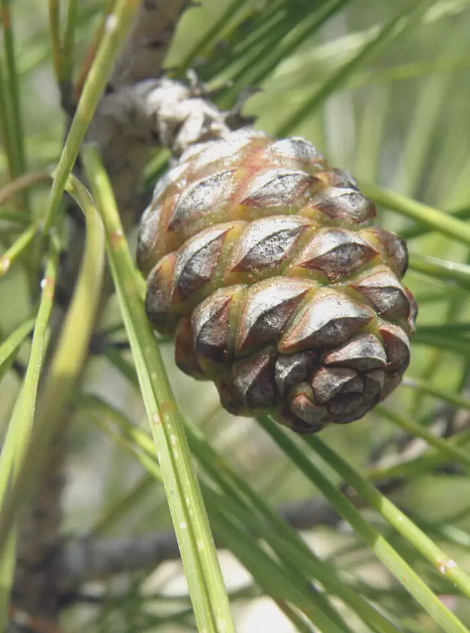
Compared to 2 centimeters, is the pine cone seen at column 277, row 280 wider? yes
What distance is the pine cone seen at column 277, row 280 from the camera at? Measure in centimetres. Use a full sentence. The distance between the lens and the pine cone seen at column 277, row 280 is 13.6 centimeters.
